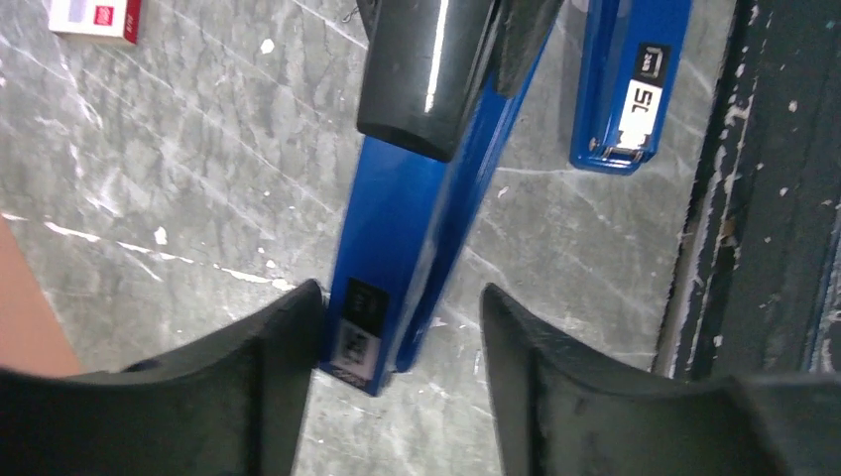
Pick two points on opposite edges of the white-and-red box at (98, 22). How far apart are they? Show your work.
Actual size ≈ 4.2 cm
Opposite edges: (49, 22), (138, 22)
Size in pixels = 138 − 49 = 89 px
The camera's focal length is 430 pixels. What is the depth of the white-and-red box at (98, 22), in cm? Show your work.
Depth = focal length × actual size / size in pixels = 430 × 4.2 / 89 = 20.3 cm
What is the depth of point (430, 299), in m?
0.140
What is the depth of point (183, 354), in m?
0.084
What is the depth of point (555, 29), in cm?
21.1
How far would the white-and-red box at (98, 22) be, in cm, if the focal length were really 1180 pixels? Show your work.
Depth = focal length × actual size / size in pixels = 1180 × 4.2 / 89 = 55.7 cm
